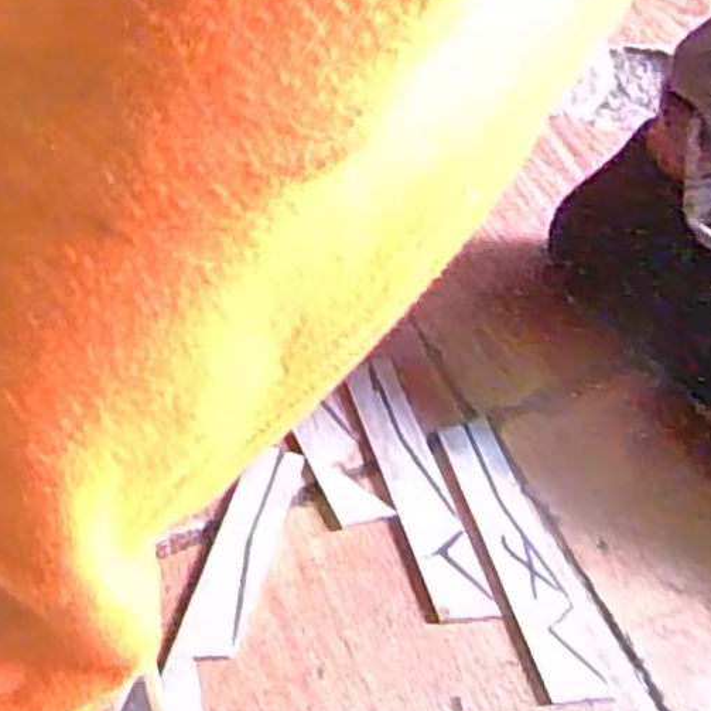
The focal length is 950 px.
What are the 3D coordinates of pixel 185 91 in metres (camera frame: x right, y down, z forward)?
(-0.017, -0.026, 0.094)

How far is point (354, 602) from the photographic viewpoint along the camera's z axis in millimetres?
393

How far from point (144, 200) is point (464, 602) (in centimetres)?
31.9

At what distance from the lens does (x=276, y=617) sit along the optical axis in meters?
0.389

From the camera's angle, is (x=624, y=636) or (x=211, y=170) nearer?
(x=211, y=170)

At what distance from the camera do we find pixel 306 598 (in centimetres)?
39.4

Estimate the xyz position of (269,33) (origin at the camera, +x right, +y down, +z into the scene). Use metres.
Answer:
(-0.008, -0.031, 0.092)

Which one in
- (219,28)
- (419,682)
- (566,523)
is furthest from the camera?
(566,523)

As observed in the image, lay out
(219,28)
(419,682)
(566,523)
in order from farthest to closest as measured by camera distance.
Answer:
(566,523), (419,682), (219,28)

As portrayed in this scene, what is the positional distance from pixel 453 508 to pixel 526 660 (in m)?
0.071

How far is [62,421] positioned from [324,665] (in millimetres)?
280

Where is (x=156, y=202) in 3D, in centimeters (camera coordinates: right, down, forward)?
(-2.1, -1.6, 10.2)

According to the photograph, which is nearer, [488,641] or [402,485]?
[488,641]

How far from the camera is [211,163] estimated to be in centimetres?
10.0

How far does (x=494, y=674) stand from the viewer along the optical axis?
37.7cm

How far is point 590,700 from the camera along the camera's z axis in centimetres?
37.1

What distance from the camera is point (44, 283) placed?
108 millimetres

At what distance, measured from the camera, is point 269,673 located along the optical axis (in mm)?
377

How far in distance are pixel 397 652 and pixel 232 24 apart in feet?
1.082

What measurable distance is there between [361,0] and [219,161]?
2.2cm

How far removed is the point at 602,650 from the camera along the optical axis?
38.1 cm

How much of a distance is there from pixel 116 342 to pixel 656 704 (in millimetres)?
323

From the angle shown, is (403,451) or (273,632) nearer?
(273,632)
